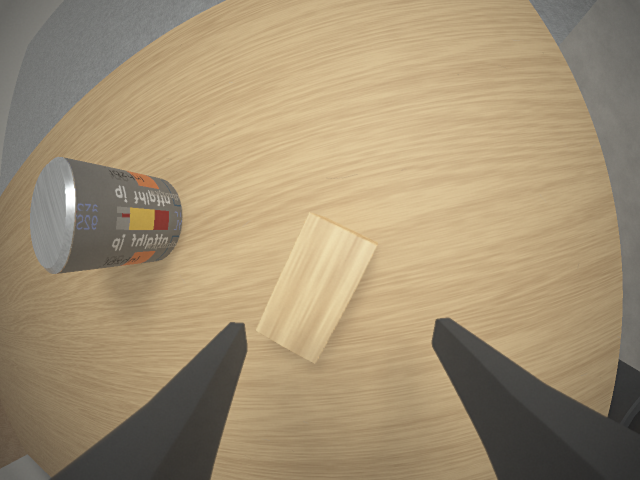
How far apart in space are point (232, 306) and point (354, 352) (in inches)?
3.88

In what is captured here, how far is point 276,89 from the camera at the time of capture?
0.651 feet

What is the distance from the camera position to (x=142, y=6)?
4.625ft

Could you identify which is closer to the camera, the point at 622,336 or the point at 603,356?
the point at 603,356

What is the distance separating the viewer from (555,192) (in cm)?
15.7

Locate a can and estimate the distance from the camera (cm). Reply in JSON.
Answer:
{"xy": [101, 217], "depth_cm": 13.3}

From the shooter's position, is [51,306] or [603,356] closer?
[603,356]

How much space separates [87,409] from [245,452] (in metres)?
0.295

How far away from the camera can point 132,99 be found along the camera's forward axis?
23.3 centimetres

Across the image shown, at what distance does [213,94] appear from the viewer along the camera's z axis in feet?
0.690

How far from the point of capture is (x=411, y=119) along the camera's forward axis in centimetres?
17.9

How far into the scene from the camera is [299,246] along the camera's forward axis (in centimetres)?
15.1

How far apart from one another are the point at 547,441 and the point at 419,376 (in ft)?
0.522

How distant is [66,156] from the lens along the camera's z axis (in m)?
0.263

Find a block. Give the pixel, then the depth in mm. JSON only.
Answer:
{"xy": [315, 286], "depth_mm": 150}

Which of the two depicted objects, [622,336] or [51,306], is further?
[622,336]

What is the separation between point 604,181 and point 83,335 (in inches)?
22.49

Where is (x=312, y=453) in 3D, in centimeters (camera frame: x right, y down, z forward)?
(-0.7, 18.6, 20.0)

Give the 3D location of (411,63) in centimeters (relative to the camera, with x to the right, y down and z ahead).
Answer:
(6.8, -13.2, 17.7)
